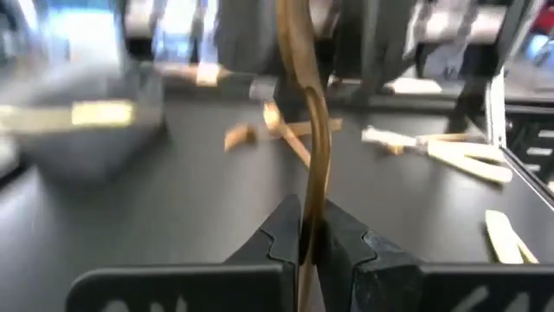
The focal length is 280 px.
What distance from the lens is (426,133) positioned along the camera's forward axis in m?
0.497

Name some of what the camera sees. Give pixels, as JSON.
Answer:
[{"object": "slim gold utensil", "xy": [320, 134]}]

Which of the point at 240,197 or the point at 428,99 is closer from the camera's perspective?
the point at 240,197

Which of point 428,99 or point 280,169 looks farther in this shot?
point 428,99

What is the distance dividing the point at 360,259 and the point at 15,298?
334 millimetres

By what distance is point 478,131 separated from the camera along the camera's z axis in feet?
1.661

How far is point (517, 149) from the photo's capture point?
0.583 metres

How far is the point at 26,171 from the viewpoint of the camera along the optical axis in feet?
1.276

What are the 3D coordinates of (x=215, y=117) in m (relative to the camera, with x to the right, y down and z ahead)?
(-0.122, -0.079, 0.537)

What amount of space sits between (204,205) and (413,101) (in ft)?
1.624

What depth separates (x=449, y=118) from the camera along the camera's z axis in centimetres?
54.7

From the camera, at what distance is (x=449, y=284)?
0.116ft

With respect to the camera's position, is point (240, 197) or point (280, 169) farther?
point (280, 169)

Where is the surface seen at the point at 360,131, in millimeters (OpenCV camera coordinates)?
(144, -49, 501)

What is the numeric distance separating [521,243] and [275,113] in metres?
0.406

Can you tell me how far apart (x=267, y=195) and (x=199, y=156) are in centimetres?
13.7

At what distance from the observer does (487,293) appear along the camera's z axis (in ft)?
0.118

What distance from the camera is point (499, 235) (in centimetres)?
30.4
